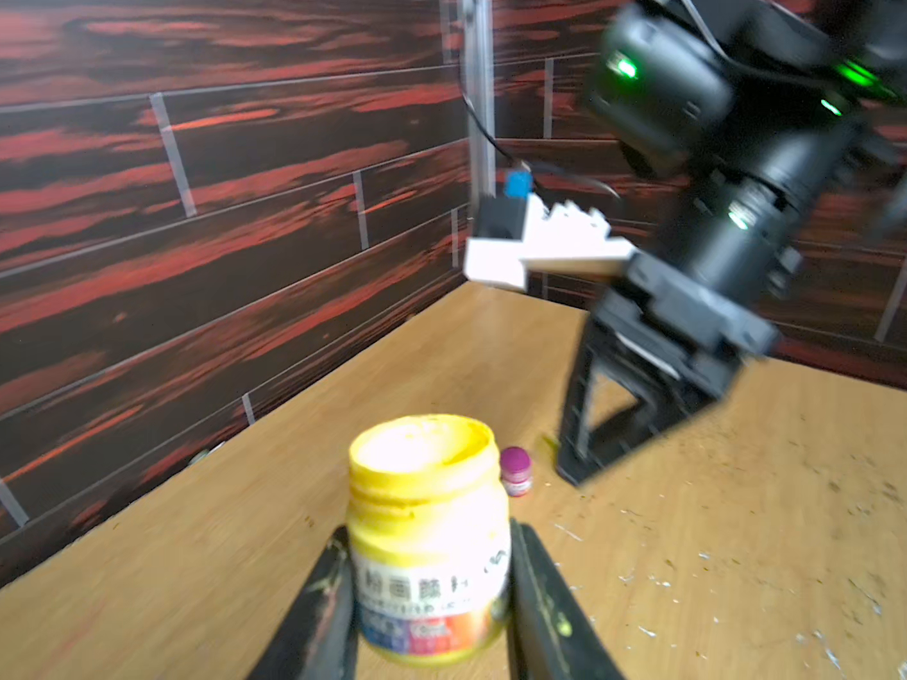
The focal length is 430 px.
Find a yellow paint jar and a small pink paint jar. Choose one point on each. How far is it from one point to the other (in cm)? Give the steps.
Yellow paint jar: at (430, 501), depth ≈ 7.4 cm
Small pink paint jar: at (519, 478), depth ≈ 41.6 cm
Offset across the image ≈ 15.7 cm
Depth offset = 41.6 - 7.4 = 34.2 cm
Distance = √(offset across the image² + depth offset²) = √(15.7² + 34.2²) = 37.6 cm
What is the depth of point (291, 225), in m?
0.541
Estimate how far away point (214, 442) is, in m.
0.534
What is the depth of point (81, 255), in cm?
38.3
